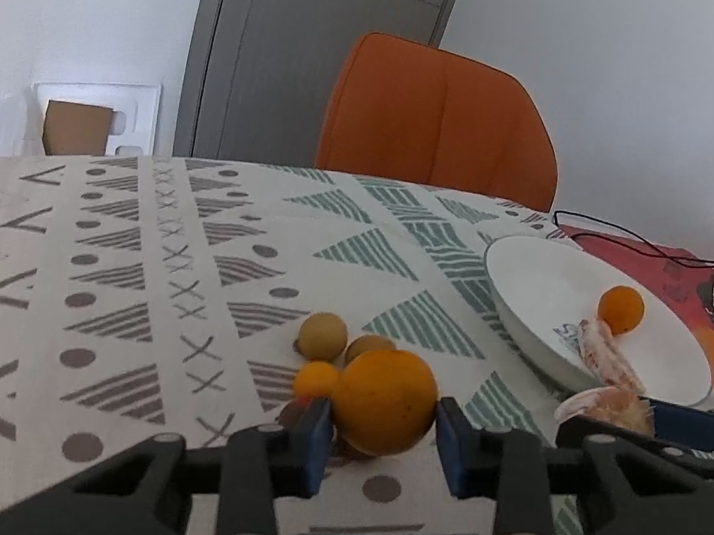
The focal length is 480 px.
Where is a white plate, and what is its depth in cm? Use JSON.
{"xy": [545, 286], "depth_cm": 38.3}
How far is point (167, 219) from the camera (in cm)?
31.9
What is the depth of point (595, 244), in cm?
60.0
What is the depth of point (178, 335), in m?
0.226
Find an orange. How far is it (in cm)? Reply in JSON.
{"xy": [386, 392], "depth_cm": 13.7}
